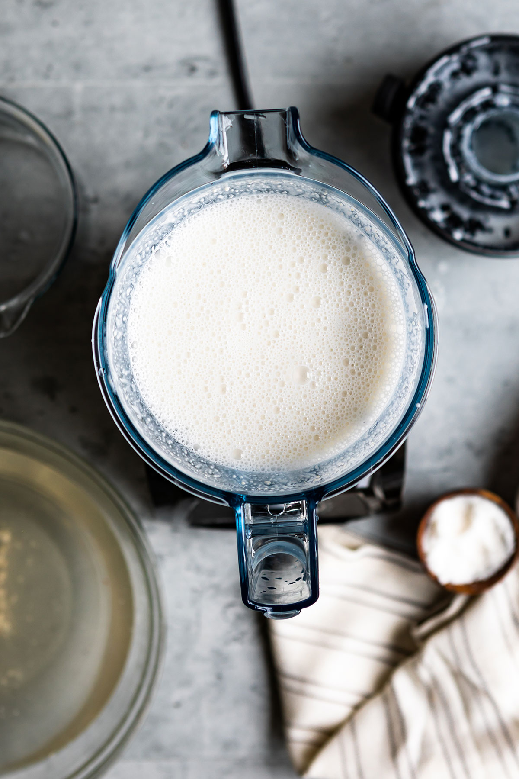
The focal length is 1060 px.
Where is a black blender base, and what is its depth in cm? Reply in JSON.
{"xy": [328, 510], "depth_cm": 62.3}
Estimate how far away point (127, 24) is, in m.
0.664
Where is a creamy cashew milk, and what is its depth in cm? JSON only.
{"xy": [267, 332], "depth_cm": 50.8}
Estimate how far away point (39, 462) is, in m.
0.645
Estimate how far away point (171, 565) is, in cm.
68.2
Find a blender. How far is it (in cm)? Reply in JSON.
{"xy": [264, 493], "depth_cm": 51.0}
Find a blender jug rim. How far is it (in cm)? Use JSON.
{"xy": [236, 493], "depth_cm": 50.6}
